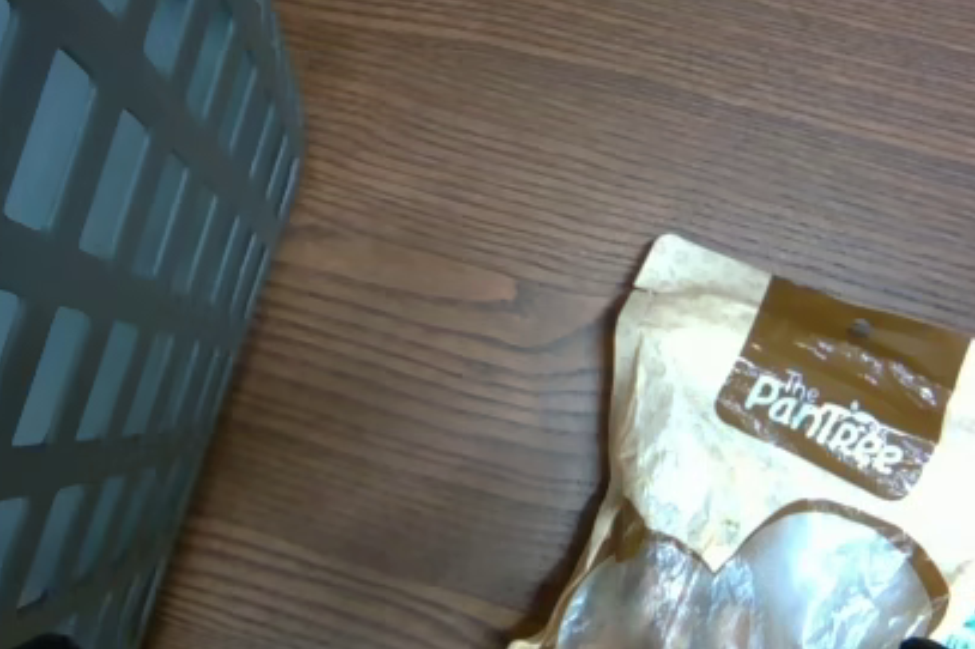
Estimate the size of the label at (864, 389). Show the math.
Actual size ~ 6.9 cm
Opposite edges: (748, 337), (940, 424)
Size in pixels = sqrt((940 - 748)**2 + (424 - 337)**2) = 211 px
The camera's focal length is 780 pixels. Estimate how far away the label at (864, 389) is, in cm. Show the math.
Distance from the camera = focal length * actual size / size in pixels = 780 * 6.9 / 211 = 25.5 cm
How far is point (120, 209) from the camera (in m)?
0.158
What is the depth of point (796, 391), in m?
0.262
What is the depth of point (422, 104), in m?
0.307
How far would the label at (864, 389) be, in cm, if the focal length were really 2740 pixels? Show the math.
Distance from the camera = focal length * actual size / size in pixels = 2740 * 6.9 / 211 = 89.6 cm
